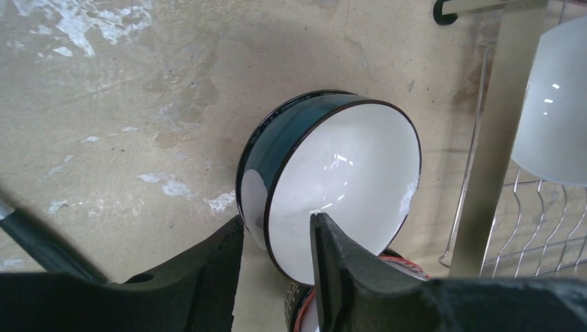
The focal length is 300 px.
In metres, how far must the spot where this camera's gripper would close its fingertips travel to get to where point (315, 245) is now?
0.026

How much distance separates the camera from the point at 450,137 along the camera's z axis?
299mm

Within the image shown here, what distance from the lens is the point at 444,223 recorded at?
335 millimetres

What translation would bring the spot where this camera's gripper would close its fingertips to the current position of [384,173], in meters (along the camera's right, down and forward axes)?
(0.063, -0.022, 0.043)

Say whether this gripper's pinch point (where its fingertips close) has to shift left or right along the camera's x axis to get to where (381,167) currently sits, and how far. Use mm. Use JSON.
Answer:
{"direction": "right", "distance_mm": 61}

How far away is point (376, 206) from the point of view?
19.6 centimetres

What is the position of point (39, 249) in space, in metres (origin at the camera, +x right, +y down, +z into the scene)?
(-0.164, 0.051, 0.187)

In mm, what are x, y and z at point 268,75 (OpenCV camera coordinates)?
(-21, -69, 218)

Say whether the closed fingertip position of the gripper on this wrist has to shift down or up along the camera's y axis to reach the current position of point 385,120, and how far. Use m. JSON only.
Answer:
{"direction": "up", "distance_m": 0.052}

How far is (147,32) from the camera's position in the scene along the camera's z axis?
0.603 ft

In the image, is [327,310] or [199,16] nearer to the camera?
[327,310]

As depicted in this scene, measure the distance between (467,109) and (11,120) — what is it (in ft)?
1.189

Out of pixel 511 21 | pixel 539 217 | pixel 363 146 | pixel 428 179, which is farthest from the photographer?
pixel 539 217

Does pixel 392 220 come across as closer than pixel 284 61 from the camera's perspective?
Yes

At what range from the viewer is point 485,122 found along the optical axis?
9.37 inches

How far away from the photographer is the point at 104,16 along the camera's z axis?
0.570ft

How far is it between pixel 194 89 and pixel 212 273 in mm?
151

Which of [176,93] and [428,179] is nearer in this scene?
[176,93]

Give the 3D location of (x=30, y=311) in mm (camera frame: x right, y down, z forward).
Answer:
(-29, 15, 32)

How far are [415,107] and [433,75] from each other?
1.30 inches

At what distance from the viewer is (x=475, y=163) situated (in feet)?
0.814

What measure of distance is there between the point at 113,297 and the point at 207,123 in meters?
0.181

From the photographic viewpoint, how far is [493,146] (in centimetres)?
23.3

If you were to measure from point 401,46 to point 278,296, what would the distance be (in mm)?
251

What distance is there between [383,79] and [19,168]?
26.5 centimetres

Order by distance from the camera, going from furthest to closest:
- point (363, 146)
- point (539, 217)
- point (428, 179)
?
point (539, 217)
point (428, 179)
point (363, 146)

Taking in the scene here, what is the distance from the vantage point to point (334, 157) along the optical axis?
0.589 ft
